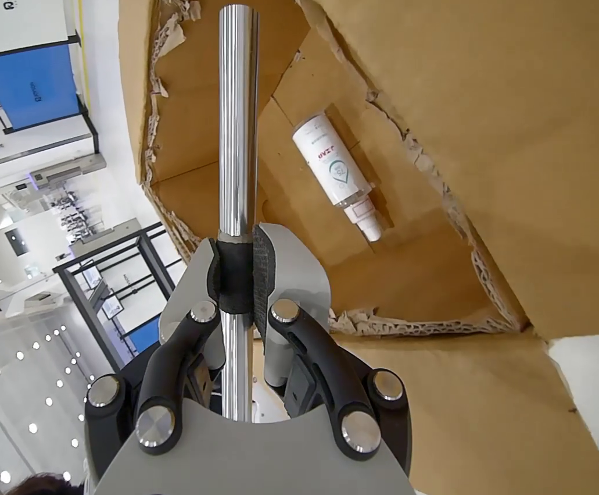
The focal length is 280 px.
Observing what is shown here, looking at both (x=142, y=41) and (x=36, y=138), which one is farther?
(x=36, y=138)

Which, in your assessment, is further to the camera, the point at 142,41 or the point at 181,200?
the point at 181,200

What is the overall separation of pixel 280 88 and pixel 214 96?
85 millimetres

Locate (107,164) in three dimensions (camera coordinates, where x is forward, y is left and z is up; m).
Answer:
(4.272, 3.268, 1.385)

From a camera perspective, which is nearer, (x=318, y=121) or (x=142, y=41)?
(x=142, y=41)

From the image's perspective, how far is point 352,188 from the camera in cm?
26.4

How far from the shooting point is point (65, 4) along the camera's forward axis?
7.097ft

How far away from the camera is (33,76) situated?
2.665m

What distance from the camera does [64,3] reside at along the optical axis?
2.150 m

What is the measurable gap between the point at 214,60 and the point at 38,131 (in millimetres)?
5117

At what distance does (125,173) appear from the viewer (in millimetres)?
3703

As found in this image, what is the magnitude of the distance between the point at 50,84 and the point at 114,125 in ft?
3.176

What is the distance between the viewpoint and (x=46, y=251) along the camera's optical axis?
4474 millimetres

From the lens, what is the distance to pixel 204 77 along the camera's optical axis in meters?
0.217

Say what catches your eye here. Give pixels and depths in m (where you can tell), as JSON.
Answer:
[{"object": "spray bottle", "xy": [334, 169], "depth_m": 0.262}, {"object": "slim shiny metal rod", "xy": [237, 114]}]

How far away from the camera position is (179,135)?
0.270 m

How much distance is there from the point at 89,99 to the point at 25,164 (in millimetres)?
1349

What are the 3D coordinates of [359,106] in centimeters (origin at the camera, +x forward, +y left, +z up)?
(25.2, -5.3, 12.8)
